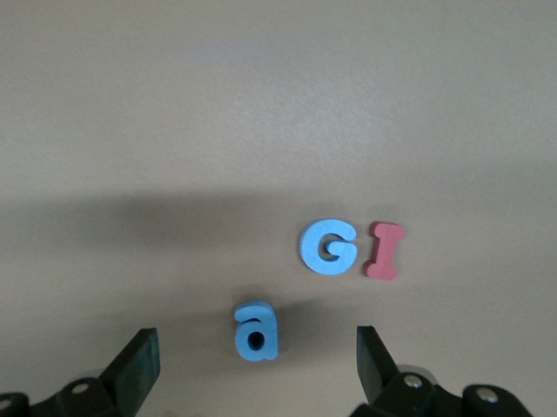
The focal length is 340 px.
Report fingertip-to-blue letter near <343, 251> range. In mm, please. Digits only.
Answer:
62
